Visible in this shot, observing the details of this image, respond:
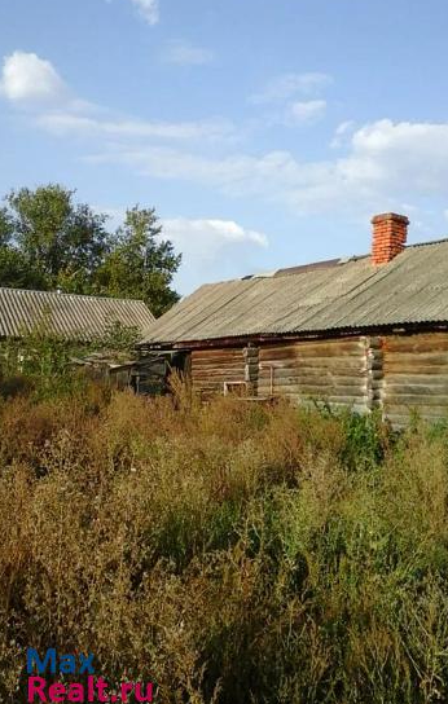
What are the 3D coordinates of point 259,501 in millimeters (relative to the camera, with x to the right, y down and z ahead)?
(303, 1273, 5473)

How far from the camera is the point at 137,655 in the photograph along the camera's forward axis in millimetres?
2583

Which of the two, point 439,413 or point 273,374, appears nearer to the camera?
point 439,413

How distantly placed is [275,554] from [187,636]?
2.28 meters

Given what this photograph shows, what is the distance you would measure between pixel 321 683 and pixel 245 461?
11.0 feet

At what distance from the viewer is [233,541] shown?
4.74m

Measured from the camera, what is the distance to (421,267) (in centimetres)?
1491

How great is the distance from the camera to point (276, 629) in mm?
3076

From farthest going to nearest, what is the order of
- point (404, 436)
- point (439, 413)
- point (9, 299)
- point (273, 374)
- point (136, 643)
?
point (9, 299)
point (273, 374)
point (439, 413)
point (404, 436)
point (136, 643)

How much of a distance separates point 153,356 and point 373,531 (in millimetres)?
16616

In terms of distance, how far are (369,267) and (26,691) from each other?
1538 centimetres

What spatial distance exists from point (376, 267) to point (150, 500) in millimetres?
13031

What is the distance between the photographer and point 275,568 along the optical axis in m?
4.09

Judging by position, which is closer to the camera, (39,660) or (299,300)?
(39,660)

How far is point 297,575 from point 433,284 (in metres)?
10.4

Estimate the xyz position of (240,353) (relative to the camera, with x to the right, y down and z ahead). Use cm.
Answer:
(43, 5, 1705)

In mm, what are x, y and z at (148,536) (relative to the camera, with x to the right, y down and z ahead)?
(-467, 1137, 3959)

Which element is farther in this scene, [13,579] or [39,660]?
[13,579]

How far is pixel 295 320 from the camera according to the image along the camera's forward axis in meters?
15.4

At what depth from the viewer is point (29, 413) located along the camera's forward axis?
9.26 meters

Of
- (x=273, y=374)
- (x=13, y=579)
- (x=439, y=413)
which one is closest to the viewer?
(x=13, y=579)

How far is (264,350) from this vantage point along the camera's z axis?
1624cm

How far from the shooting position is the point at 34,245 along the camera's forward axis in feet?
176
